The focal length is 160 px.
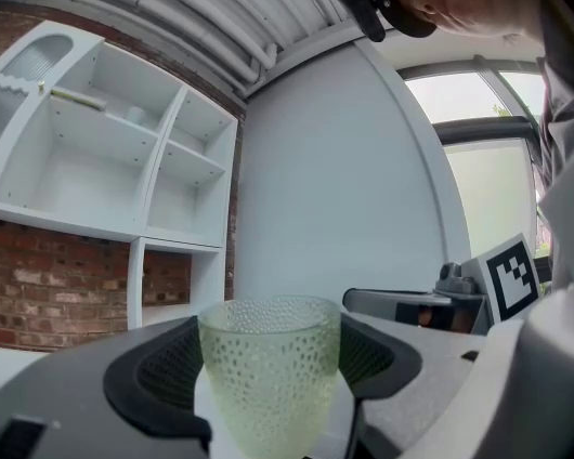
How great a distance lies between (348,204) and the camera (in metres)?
0.699

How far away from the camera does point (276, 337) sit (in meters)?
0.048

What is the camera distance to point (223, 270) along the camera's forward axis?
55.9cm

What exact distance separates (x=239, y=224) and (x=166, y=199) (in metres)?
0.487

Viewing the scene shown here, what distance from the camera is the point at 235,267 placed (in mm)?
974

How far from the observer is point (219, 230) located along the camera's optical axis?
1.898 feet

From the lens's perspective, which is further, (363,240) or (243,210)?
(243,210)

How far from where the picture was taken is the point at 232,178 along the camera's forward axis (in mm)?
1085

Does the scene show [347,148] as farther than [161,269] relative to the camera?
Yes

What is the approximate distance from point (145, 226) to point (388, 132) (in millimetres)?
1010

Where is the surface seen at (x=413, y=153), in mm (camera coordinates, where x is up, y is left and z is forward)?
(328, -539, 584)

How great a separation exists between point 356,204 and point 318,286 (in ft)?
1.283

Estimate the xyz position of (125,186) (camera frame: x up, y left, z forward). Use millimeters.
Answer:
(181, 624, 457)

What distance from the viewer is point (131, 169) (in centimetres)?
47.9

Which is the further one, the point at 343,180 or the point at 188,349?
the point at 343,180

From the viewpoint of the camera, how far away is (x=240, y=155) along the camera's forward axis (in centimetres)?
118.2

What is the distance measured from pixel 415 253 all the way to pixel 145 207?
89.0 centimetres

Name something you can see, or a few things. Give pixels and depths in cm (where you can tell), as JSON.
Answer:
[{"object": "red brick wall", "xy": [34, 288]}, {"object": "tall plain white panel", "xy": [348, 180], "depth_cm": 72.0}, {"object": "bright window", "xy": [486, 159]}]
